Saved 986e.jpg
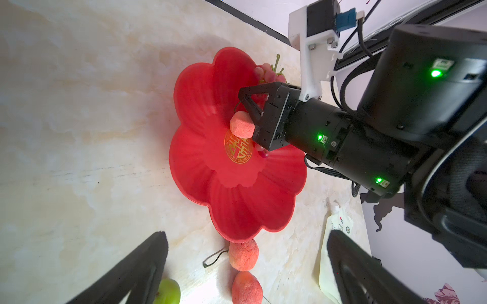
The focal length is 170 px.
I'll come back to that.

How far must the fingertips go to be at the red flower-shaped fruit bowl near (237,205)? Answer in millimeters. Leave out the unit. 155
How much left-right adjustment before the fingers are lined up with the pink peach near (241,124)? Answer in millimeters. left: 3
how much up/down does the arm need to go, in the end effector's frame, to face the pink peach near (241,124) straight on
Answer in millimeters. up: 1
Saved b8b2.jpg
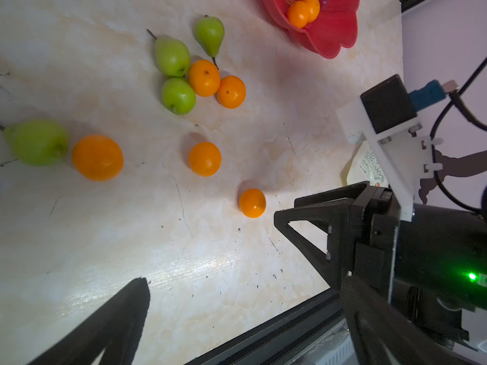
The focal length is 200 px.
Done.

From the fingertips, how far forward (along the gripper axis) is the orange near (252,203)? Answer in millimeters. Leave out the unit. 135
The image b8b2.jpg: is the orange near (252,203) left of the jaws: nope
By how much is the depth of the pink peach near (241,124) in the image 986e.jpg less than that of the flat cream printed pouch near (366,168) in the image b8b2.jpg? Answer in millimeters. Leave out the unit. 173
